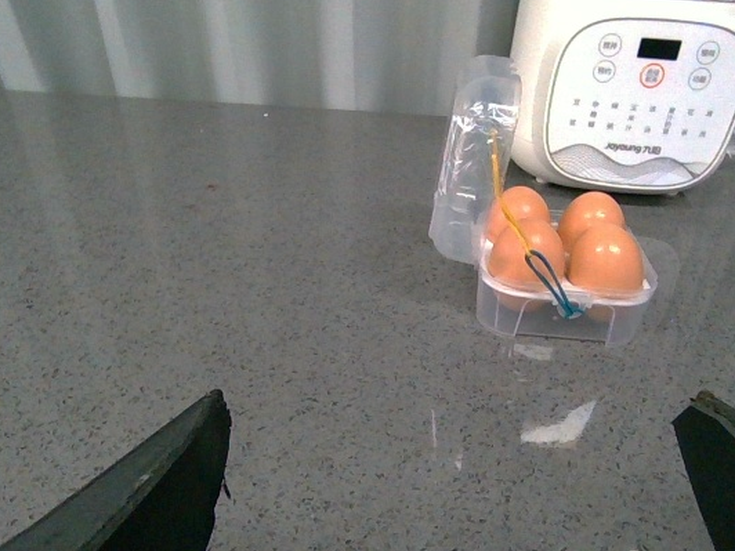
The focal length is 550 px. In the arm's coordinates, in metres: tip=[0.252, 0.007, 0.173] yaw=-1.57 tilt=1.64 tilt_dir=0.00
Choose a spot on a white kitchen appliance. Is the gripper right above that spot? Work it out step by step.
White kitchen appliance: pixel (636, 49)
Spot straight below the gripper: below the image
Gap right in the image ≈ 0.171 m
Gap up in the image ≈ 0.381 m
Image right, in the arm's axes = (cos(yaw), sin(yaw)) = (cos(-1.57), sin(-1.57)) = (0.001, -1.000)
Image up, in the arm's axes = (-sin(yaw), cos(yaw)) = (1.000, 0.001)
Move = gap right × image right + gap up × image up = 0.171 × (0.001, -1.000) + 0.381 × (1.000, 0.001) = (0.381, -0.171) m
New position = tip + move = (0.252, 0.007) + (0.381, -0.171) = (0.633, -0.164) m
Distance to move = √(0.381² + (-0.171)²) = 0.418 m
Lined up (within 0.02 m)? 0.418 ≥ 0.02, so no
